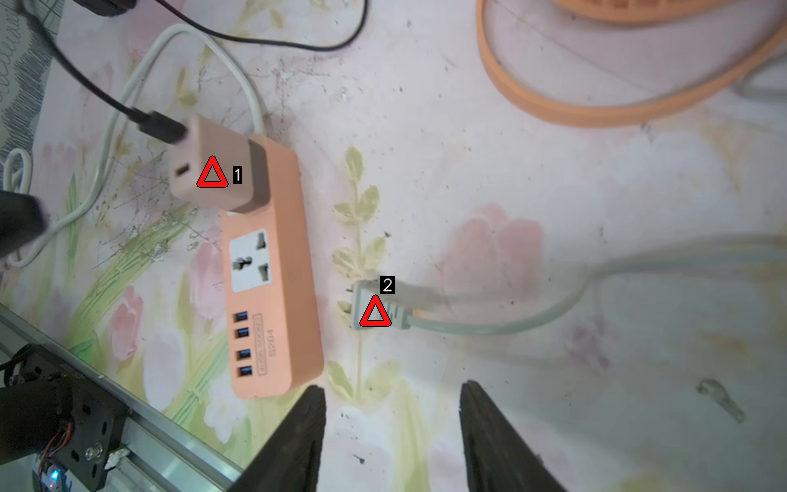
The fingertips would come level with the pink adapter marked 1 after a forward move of 0.084 m.
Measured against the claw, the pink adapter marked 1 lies left.
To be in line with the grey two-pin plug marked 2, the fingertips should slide 0.009 m left.
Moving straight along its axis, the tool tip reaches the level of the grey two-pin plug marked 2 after 0.061 m.
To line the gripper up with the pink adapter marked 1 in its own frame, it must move 0.053 m up.
